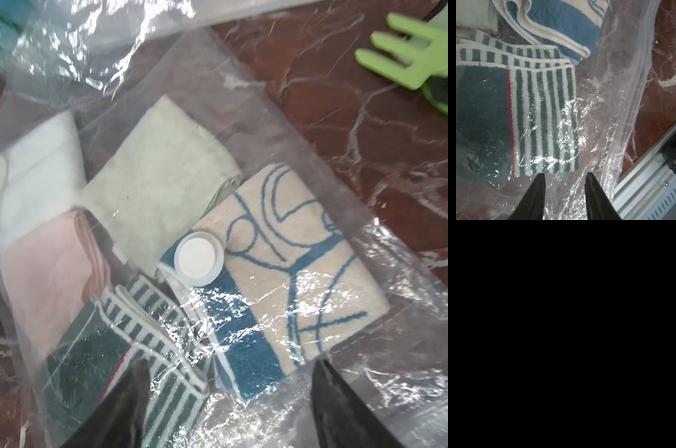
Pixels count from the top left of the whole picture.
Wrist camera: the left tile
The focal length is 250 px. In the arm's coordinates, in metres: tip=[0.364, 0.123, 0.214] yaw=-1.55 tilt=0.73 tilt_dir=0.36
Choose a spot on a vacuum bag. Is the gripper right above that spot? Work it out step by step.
Vacuum bag: at (396, 349)
Spot straight below the gripper: (280, 316)
Offset right in the picture ≈ 0.112 m
Offset up in the picture ≈ -0.030 m
Picture right, in the arm's axes = (cos(yaw), sin(yaw)) = (cos(-1.55), sin(-1.55)) = (0.021, -1.000)
Picture up, in the arm's axes = (-sin(yaw), cos(yaw)) = (1.000, 0.021)
Move = offset right × picture right + offset up × picture up = 0.112 × (0.021, -1.000) + (-0.030) × (1.000, 0.021) = (-0.028, -0.113) m
Goal = tip + move = (0.364, 0.123) + (-0.028, -0.113) = (0.336, 0.010) m
Length of the move = √((-0.028)² + (-0.113)²) = 0.116 m
Lined up (within 0.02 m)? 0.116 ≥ 0.02, so no
